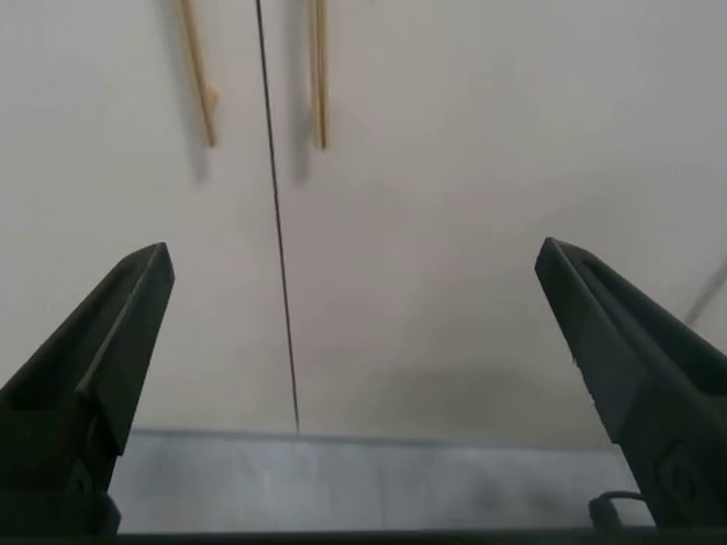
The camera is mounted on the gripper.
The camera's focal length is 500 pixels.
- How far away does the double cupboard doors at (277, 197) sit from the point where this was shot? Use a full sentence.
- Seen from the camera, the double cupboard doors at (277, 197) lies at a depth of 14.5 in.
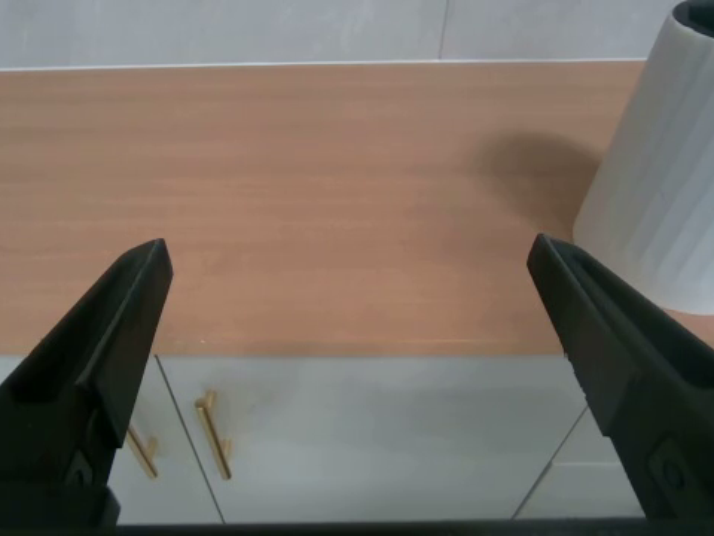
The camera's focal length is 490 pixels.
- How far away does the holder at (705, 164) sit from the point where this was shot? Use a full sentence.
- Seen from the camera, the holder at (705, 164) lies at a depth of 12.4 in.
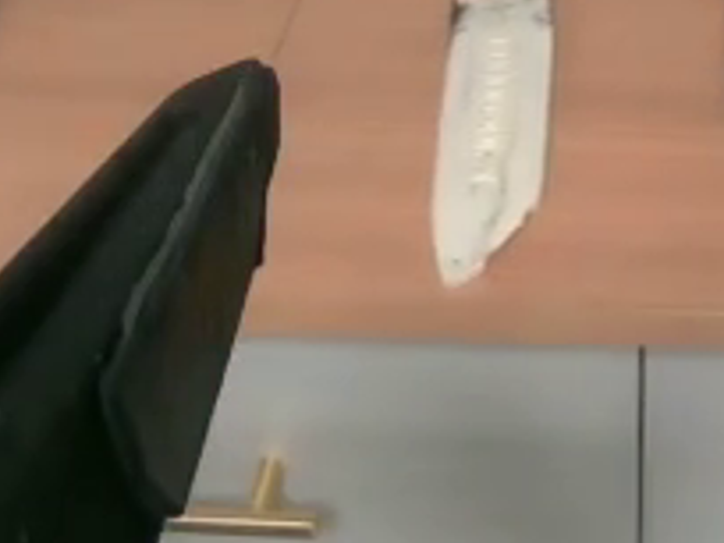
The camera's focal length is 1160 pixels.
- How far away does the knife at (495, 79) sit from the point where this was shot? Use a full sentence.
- Seen from the camera, the knife at (495, 79) lies at a depth of 17.2 in.
